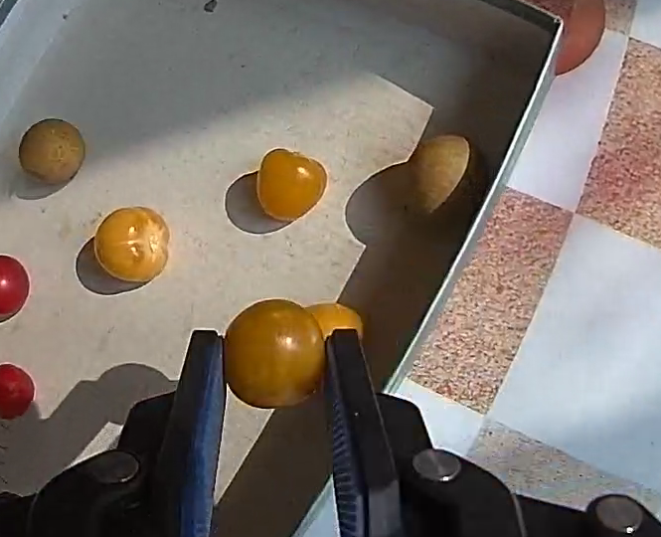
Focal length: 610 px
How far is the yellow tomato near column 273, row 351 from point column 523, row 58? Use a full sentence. The yellow tomato near column 273, row 351 and point column 523, row 58 are 12.7 centimetres apart.
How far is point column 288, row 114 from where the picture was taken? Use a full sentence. The range from the camera to point column 288, row 114 is 20.4 centimetres.
